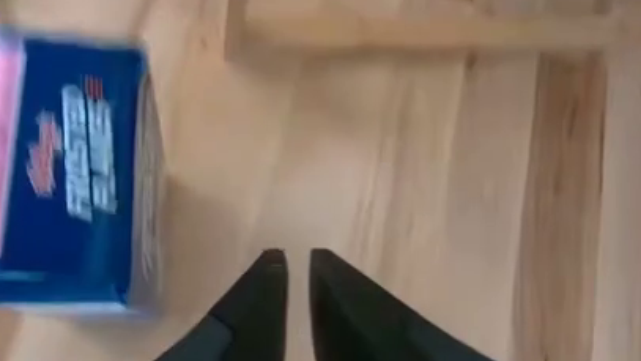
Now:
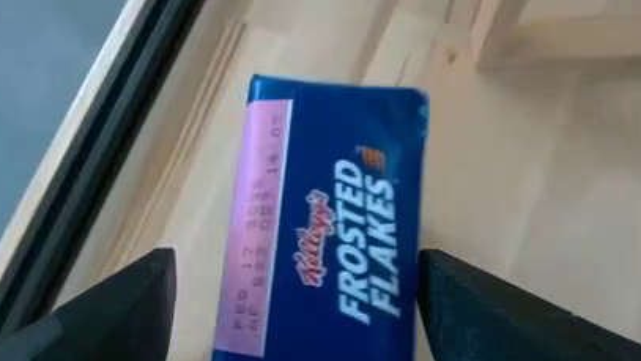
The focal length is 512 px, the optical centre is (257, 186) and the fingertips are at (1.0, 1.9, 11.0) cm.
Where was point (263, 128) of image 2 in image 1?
[0, 71]
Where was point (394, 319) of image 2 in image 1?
[111, 215]
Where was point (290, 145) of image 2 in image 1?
[23, 84]
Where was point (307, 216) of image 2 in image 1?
[38, 134]
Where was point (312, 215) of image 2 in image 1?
[42, 132]
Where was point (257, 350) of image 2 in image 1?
out of view
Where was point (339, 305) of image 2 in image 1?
[66, 203]
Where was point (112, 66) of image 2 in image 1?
out of view
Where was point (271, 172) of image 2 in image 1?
[6, 105]
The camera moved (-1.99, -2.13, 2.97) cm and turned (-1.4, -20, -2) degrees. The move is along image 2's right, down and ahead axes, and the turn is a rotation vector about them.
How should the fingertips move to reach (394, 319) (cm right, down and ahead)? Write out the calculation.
In image 1: (111, 215)
Lens distortion: small
With the camera's turn undone = (111, 215) rotated by (1.4, 20, 2) degrees = (293, 200)
Parallax in y = 200 - 319 = -119 px
Pixels from centre = 200 - 186 = 14 px
Depth = (focal length * move down - pixels from centre * move ahead) / parallax = (512 * (-2.13) - 14 * 2.97) / (-119) = (-1090.56 - 41.58) / (-119) = -1132.14 / (-119) = 9.5 cm
Right of the camera = (x - centre x) * depth / focal length = (394 - 257) * 9.5 / 512 = 2.5 cm
Down from the camera = (y - centre y) * depth / focal length = (319 - 186) * 9.5 / 512 = 2.5 cm
From the fingertips = (right, down, depth) - fingertips = (2.5, 2.5, 9.5) - (1.0, 1.9, 11.0) = (1.5, 0.6, -1.5) cm
Would closing now pinch that exact spot? yes
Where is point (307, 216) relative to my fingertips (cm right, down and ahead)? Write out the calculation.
In image 1: (38, 134)
Lens distortion: small
With the camera's turn undone = (38, 134) rotated by (1.4, 20, 2) degrees = (230, 122)
Parallax in y = 122 - 216 = -94 px
Pixels from centre = 122 - 186 = -64 px
Depth = (focal length * move down - pixels from centre * move ahead) / parallax = (512 * (-2.13) - (-64) * 2.97) / (-94) = (-1090.56 - (-190.08)) / (-94) = -900.48 / (-94) = 9.6 cm
Right of the camera = (x - centre x) * depth / focal length = (307 - 257) * 9.6 / 512 = 0.9 cm
Down from the camera = (y - centre y) * depth / focal length = (216 - 186) * 9.6 / 512 = 0.6 cm
From the fingertips = (right, down, depth) - fingertips = (0.9, 0.6, 9.6) - (1.0, 1.9, 11.0) = (-0.1, -1.3, -1.4) cm
Would closing now pinch that exact spot? maybe
